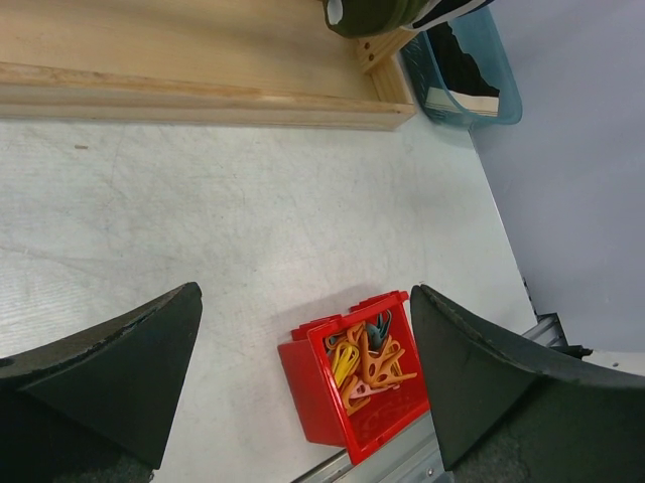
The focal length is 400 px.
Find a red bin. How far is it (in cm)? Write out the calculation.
Position in the image: (364, 432)
Opposite edges: (340, 315), (381, 445)
Span in the image = √((381 - 340)² + (445 - 315)²) = 136 px
Actual span ≈ 12.1 cm
Distance from the camera = focal length · actual span / span in the image = 400 · 12.1 / 136 = 35.6 cm
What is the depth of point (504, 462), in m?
0.07
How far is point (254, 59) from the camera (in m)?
0.50
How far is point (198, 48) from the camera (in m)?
0.45
